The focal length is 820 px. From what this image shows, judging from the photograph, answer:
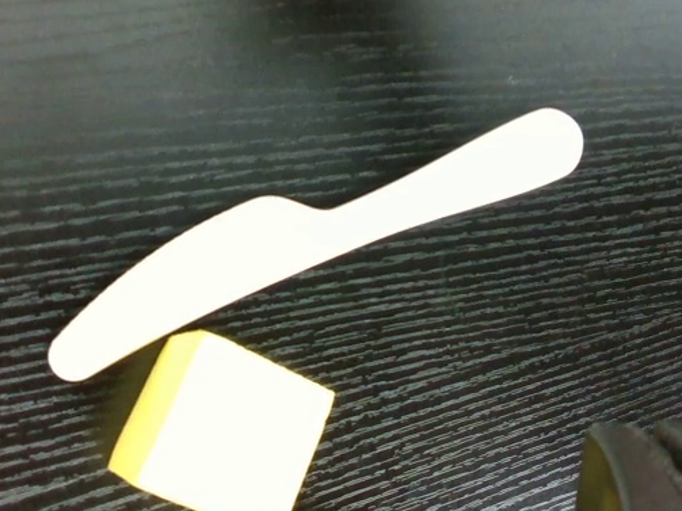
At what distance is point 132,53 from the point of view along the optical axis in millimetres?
221

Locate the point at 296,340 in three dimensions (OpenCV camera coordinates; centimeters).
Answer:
(-1.2, 2.4, 22.5)

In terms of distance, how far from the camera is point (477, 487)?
24.3 centimetres

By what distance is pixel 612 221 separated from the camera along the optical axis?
11.10 inches

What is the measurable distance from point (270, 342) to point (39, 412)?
2.41 inches

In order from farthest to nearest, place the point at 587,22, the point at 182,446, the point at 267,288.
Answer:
the point at 587,22
the point at 267,288
the point at 182,446

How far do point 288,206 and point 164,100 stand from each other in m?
0.04

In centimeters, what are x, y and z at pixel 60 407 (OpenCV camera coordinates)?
(-6.7, 3.7, 19.6)

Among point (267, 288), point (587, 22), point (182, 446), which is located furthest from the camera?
point (587, 22)

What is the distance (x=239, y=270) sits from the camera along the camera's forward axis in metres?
0.21

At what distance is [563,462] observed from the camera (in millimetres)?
258

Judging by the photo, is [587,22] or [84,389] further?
[587,22]

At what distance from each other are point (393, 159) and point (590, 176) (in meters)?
0.08

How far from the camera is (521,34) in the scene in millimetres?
280

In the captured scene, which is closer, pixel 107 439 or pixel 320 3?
pixel 107 439

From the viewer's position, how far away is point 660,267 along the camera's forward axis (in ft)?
0.95

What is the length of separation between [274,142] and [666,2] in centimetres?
17.3

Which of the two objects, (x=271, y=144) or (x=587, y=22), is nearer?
(x=271, y=144)

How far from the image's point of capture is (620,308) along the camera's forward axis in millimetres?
278

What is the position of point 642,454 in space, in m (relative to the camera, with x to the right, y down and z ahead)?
(0.036, 0.024, 0.099)

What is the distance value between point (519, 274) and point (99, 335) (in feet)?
0.44

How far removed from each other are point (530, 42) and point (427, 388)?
12.4cm

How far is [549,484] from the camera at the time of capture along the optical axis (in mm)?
254
